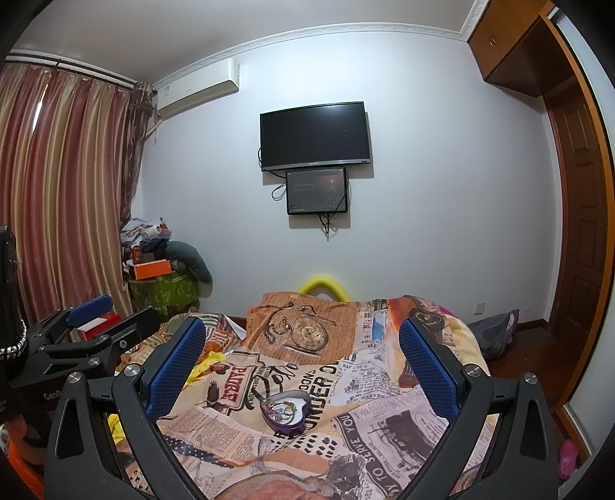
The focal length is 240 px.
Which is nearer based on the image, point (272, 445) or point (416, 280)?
point (272, 445)

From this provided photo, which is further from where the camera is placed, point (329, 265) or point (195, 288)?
point (195, 288)

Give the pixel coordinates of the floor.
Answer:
(533, 356)

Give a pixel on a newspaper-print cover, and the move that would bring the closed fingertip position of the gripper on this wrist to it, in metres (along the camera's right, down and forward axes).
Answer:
(346, 385), offset (0.104, 0.259, 0.343)

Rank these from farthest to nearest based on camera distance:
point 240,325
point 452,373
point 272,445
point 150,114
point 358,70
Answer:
1. point 150,114
2. point 358,70
3. point 240,325
4. point 272,445
5. point 452,373

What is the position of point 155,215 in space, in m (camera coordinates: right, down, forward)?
(-1.364, -0.368, 1.935)

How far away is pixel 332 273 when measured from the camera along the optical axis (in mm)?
1628

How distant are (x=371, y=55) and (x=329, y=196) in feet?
3.951

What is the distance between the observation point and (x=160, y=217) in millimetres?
1922

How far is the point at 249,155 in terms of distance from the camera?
64.22 inches

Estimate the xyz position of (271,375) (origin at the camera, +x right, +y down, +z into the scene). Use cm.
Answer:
(-7.0, 29.8, 52.8)

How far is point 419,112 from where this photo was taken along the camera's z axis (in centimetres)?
128.3

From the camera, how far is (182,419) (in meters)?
0.346

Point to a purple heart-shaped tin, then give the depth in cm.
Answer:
(286,410), 38.9 cm

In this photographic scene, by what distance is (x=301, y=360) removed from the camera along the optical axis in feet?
2.245

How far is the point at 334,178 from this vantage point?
4.736 ft

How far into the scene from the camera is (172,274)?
62.40 inches

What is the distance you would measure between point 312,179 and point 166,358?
4.919ft

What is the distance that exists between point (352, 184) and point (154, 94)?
7.300ft

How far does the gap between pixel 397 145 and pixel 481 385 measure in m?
1.631
